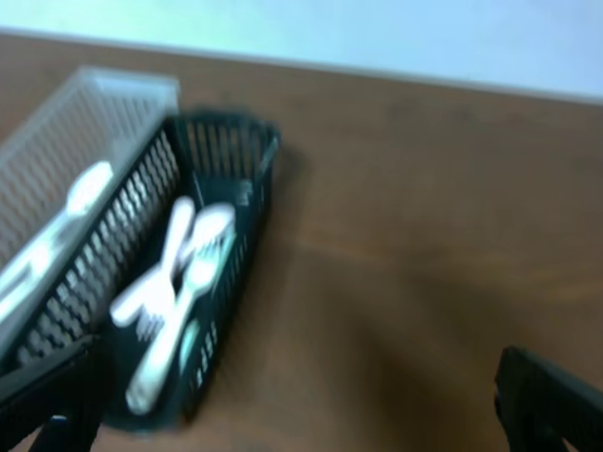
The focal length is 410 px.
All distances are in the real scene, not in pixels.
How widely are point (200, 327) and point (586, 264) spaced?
37.6cm

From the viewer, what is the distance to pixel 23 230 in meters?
0.404

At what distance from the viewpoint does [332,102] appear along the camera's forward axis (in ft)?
1.873

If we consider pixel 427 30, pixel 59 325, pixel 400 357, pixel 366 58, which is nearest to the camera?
pixel 59 325

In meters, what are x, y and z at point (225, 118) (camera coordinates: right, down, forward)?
(-0.076, -0.108, 0.409)

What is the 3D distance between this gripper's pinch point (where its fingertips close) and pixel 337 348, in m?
0.266

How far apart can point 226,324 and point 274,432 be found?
3.79 inches

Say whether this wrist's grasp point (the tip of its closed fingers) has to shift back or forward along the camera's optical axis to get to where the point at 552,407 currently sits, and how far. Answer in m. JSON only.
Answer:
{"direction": "back", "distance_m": 0.020}

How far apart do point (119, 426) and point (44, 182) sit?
0.291 m

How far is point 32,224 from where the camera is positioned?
412mm

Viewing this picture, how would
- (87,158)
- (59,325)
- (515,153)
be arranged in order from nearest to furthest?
(59,325) < (87,158) < (515,153)

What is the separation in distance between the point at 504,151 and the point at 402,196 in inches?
6.33

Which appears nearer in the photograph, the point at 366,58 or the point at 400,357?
the point at 400,357

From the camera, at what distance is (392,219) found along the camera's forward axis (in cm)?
43.9

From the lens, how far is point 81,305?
1.073 feet

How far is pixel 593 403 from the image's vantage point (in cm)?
6.6

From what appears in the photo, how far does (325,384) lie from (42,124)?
0.372 meters

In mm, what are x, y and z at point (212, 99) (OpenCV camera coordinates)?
(-125, -178, 574)

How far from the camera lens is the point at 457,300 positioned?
378mm

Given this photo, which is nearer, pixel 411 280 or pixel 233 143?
pixel 411 280

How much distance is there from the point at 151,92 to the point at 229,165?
0.392ft

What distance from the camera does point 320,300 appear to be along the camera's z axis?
0.379m

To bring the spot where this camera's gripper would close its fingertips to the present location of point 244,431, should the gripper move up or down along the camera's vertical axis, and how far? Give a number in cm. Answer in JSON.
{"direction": "down", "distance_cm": 12.2}

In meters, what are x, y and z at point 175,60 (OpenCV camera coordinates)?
(-0.199, -0.260, 0.639)

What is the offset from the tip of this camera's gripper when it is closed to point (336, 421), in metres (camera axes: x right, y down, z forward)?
(0.027, 0.116, 0.219)

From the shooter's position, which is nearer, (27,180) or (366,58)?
(27,180)

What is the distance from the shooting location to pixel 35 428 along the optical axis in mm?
70
